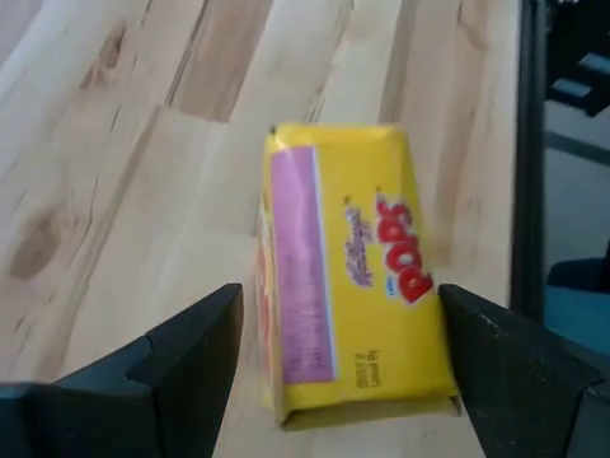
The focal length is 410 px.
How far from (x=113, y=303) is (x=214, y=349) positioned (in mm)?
143

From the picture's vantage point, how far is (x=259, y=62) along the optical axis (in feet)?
0.880

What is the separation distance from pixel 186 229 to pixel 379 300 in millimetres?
155

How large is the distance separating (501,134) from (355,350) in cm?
24.6

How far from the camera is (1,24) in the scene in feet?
0.815

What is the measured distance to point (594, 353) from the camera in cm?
6.8

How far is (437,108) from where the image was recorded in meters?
0.278

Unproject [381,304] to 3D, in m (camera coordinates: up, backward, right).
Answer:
(-0.016, -0.089, 0.017)

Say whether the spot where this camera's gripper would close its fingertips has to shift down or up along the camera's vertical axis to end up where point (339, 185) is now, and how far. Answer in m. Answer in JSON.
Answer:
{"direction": "up", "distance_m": 0.030}

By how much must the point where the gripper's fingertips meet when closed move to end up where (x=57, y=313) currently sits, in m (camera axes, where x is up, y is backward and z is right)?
(-0.021, -0.087, -0.130)

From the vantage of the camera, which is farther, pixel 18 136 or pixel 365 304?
pixel 18 136

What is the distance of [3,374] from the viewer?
18.4 cm

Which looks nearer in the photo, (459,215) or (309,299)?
(309,299)

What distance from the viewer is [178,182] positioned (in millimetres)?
230

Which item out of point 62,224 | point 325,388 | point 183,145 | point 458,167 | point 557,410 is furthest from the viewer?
point 458,167

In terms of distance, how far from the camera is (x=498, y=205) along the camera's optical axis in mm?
258

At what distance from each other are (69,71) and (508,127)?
11.18 inches

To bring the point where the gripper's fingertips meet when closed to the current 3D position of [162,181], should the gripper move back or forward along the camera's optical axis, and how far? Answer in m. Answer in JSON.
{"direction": "forward", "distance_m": 0.119}

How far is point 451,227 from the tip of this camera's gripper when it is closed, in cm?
15.9

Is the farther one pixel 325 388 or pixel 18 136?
pixel 18 136

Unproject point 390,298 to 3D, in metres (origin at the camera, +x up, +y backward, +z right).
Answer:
(-0.015, -0.090, 0.019)

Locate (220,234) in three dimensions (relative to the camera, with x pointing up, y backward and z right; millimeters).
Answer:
(-3, -223, -46)

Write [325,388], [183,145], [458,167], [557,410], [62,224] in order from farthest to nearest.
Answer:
1. [458,167]
2. [183,145]
3. [62,224]
4. [325,388]
5. [557,410]

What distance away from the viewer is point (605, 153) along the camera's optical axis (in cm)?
138.1

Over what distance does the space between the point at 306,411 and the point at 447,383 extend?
0.103 ft

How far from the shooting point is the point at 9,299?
0.642 feet

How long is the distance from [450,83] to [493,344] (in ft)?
0.826
